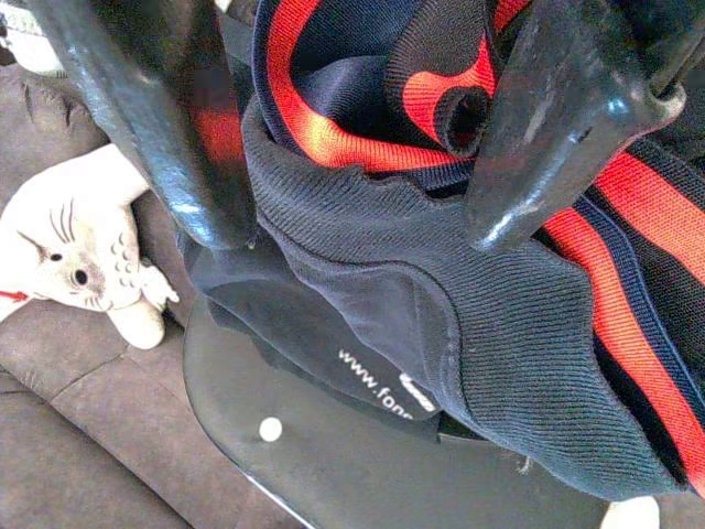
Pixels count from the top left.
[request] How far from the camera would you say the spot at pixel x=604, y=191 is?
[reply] It's 11.2 centimetres away.
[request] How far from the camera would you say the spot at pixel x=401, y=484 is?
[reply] It's 37.0 centimetres away.
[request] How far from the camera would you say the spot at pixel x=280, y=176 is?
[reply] It's 12.7 centimetres away.
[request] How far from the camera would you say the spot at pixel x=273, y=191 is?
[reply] It's 13.1 centimetres away.
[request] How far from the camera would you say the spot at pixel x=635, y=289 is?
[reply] It's 11.1 centimetres away.
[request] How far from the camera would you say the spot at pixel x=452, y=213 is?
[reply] It's 11.4 centimetres away.
